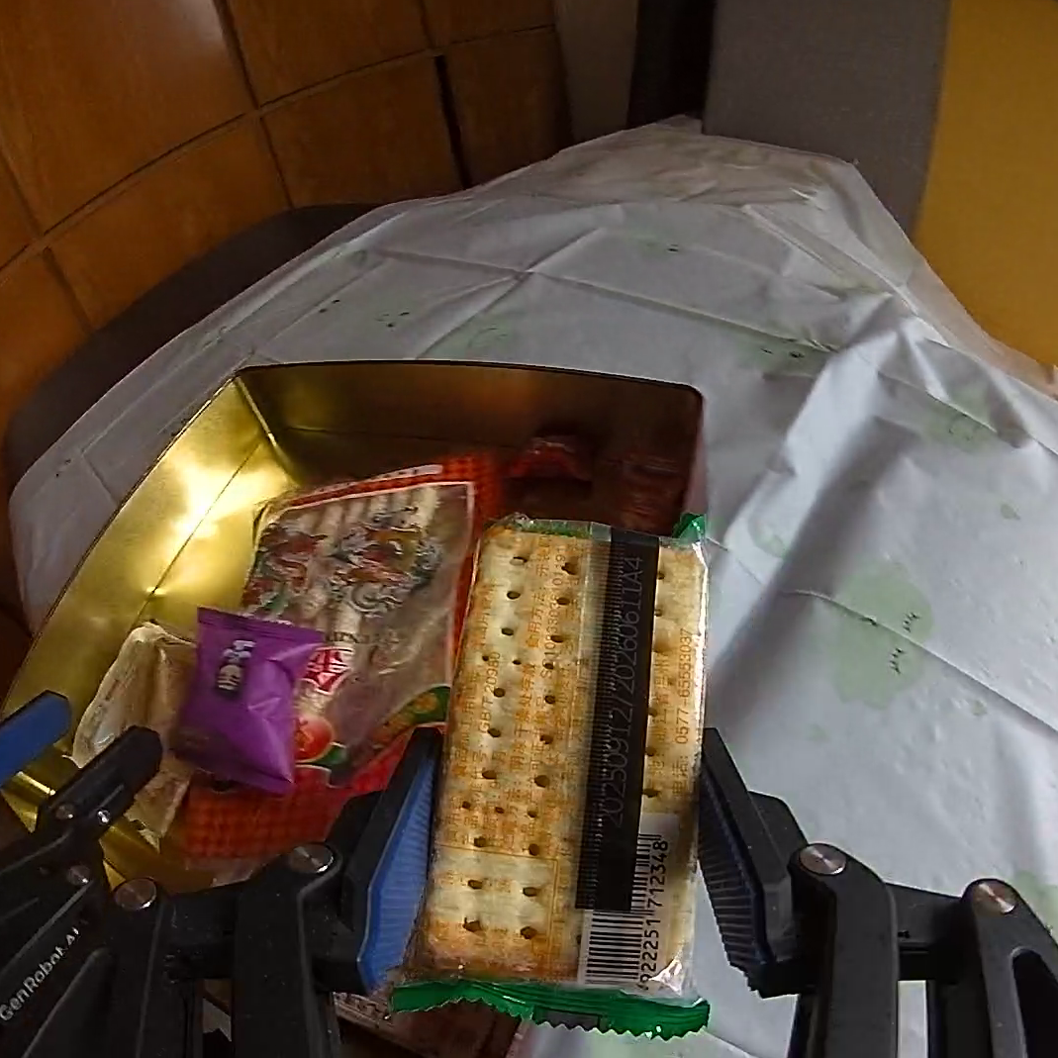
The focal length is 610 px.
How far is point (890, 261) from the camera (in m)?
0.56
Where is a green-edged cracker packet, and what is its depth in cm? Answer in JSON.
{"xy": [578, 749], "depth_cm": 10.3}
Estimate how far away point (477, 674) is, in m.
0.11
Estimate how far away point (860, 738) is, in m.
0.20
